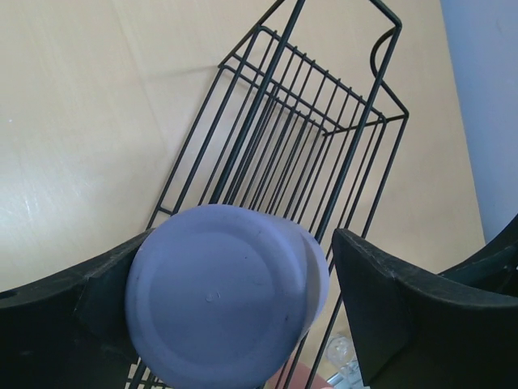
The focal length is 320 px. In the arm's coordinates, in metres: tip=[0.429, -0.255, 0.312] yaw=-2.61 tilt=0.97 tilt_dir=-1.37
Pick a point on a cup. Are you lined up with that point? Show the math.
Cup: pixel (218, 300)
Where the gripper would land if lowered vertically: (248, 233)
Error right in the image ~ -0.022 m
Error up in the image ~ -0.021 m
Image right, in the arm's axes = (cos(yaw), sin(yaw)) = (cos(-2.61), sin(-2.61)) = (-0.862, -0.507)
Image up, in the arm's axes = (-sin(yaw), cos(yaw)) = (0.507, -0.862)
Move = error right * image right + error up * image up = -0.022 * (-0.862, -0.507) + (-0.021) * (0.507, -0.862) = (0.008, 0.029) m
Target = tip + move = (0.429, -0.255) + (0.008, 0.029) = (0.437, -0.226) m
Length of the move = sqrt(0.008**2 + 0.029**2) = 0.030 m
Lined up (within 0.02 m)? 0.030 >= 0.02, so no
